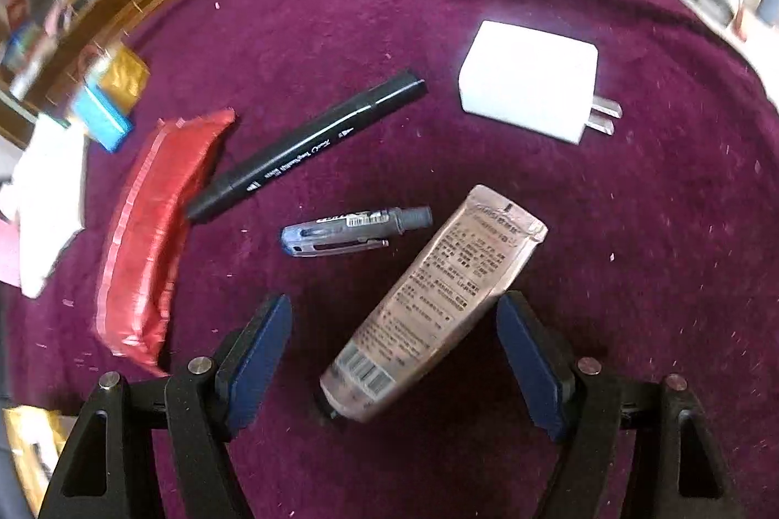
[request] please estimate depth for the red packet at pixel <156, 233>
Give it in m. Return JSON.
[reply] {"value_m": 0.159}
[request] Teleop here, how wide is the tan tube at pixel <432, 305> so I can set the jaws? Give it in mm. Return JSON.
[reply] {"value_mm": 31}
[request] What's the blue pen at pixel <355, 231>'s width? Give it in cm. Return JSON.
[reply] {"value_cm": 1.7}
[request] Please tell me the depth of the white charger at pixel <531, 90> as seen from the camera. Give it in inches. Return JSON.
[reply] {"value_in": 5.1}
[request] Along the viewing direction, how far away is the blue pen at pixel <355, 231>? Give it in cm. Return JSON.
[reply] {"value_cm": 14.5}
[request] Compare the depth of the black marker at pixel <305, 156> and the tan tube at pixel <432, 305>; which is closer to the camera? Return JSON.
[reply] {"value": "tan tube"}
